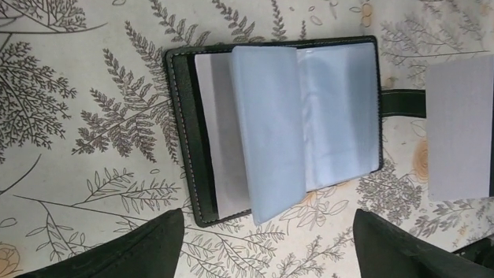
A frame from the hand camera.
- What's the straight-line gap from fingertip to the card holder seen at <321, 75> (centimetres)?
- 12.3cm
